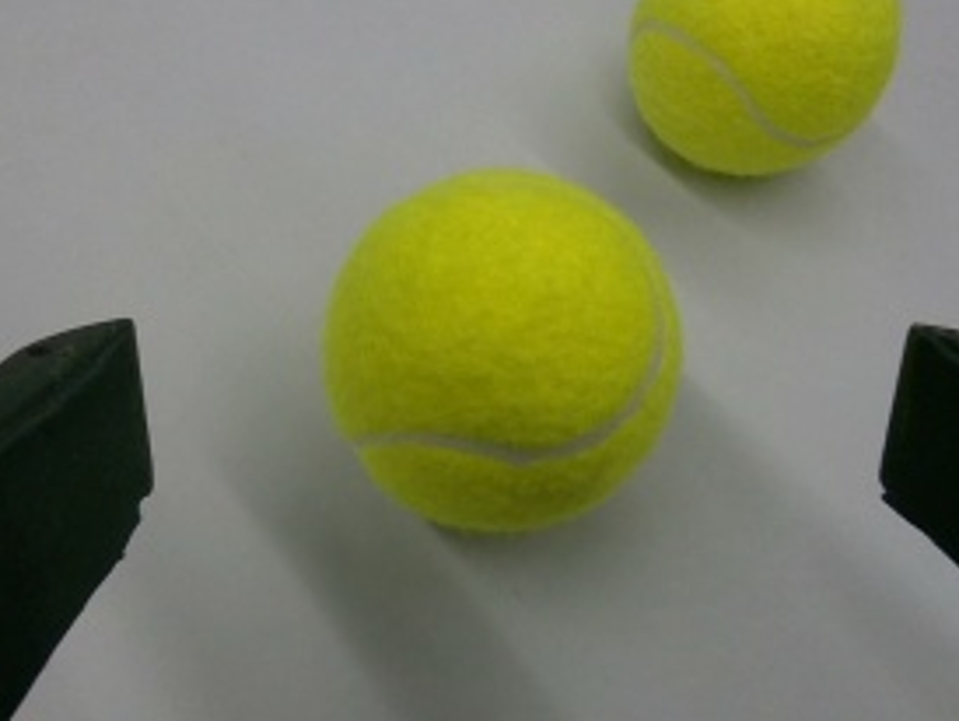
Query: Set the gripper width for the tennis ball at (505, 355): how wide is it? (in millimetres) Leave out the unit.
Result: 61
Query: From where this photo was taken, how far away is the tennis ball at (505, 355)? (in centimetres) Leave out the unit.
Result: 11.4
